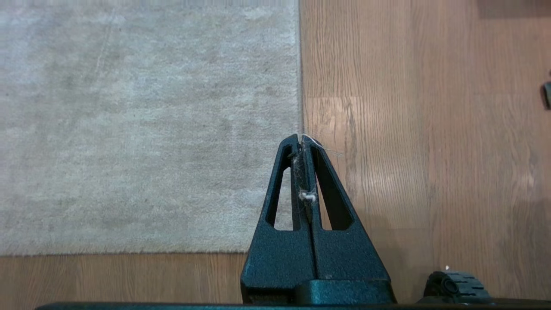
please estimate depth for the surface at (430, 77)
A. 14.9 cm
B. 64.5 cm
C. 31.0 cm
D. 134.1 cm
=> B. 64.5 cm
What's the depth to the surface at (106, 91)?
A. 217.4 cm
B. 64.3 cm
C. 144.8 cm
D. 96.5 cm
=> B. 64.3 cm
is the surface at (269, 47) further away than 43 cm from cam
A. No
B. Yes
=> B. Yes
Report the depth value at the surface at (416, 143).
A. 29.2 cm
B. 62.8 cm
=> B. 62.8 cm
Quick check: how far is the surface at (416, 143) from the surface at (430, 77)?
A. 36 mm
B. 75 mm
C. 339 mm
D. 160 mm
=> D. 160 mm
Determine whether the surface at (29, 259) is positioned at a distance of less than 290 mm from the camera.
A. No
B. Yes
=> A. No
